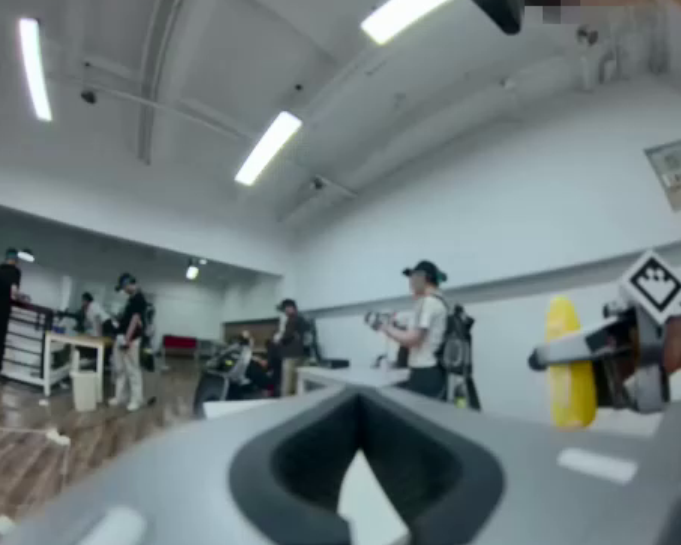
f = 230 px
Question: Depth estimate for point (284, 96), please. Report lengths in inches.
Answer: 82.4 in.

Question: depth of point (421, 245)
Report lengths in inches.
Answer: 89.7 in.

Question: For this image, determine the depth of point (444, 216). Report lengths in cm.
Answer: 212.6 cm.

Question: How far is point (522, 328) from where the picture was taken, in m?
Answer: 1.483 m.

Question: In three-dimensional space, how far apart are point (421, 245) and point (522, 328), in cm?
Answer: 125.1 cm.

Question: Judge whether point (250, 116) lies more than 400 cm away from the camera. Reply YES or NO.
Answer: NO.

